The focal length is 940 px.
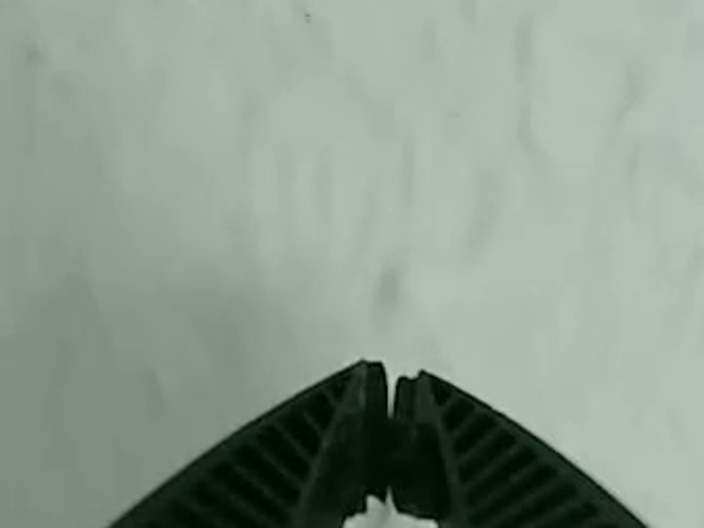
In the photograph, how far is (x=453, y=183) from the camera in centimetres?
20.8

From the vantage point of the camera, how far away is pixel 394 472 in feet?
0.43

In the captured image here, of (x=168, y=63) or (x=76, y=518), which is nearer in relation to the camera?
(x=76, y=518)

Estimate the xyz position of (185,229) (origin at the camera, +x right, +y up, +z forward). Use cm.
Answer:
(-3.6, 0.8, 20.8)

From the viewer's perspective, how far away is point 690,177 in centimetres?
20.6

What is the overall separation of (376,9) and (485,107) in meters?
0.04

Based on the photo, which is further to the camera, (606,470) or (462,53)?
(462,53)

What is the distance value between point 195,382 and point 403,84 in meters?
0.08

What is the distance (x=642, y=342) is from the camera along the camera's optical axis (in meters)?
0.20

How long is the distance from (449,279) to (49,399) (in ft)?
0.28

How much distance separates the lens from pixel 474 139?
21.1 centimetres

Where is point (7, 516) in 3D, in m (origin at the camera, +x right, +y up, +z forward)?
(-0.066, -0.049, 0.192)

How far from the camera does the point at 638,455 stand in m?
0.19

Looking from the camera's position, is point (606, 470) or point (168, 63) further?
point (168, 63)

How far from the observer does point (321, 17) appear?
22.4 centimetres

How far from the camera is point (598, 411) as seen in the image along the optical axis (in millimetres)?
191

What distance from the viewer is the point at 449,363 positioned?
0.20 meters

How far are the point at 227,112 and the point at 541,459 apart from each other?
0.13m

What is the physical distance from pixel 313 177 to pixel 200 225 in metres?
0.03

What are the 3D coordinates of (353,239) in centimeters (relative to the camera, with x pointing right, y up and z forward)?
(0.0, 0.5, 20.5)

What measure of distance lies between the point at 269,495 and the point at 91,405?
0.326 feet
